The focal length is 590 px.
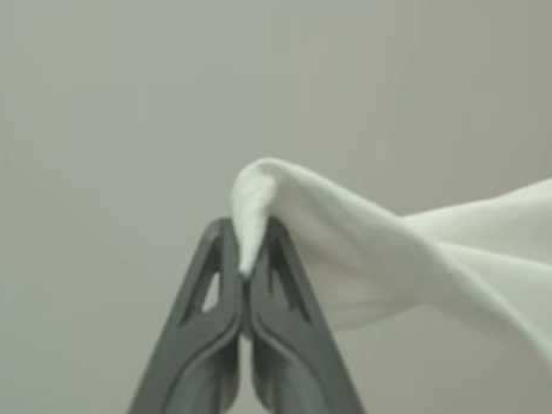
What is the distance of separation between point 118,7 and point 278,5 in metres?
0.10

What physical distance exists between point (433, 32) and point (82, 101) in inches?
8.92

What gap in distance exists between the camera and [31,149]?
38.1cm

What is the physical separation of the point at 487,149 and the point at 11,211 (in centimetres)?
32.6

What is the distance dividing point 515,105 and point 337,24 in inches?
5.28

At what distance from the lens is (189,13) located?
0.34 m

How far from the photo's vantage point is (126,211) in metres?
0.39

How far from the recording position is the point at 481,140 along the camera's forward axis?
1.315 ft

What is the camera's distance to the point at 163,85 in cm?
36.1

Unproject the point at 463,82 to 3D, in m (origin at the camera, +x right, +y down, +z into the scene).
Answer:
(0.119, -0.080, 0.382)

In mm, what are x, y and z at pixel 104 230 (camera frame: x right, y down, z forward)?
(-119, 16, 394)

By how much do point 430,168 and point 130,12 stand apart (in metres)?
0.23

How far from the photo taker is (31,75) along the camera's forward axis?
1.229 feet

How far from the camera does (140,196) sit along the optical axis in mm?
392

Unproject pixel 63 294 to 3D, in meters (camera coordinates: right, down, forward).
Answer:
(-0.151, 0.062, 0.403)

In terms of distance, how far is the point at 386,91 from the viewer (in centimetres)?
37.7

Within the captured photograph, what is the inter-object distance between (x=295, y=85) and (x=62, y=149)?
0.16 metres

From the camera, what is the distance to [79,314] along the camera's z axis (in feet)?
1.35
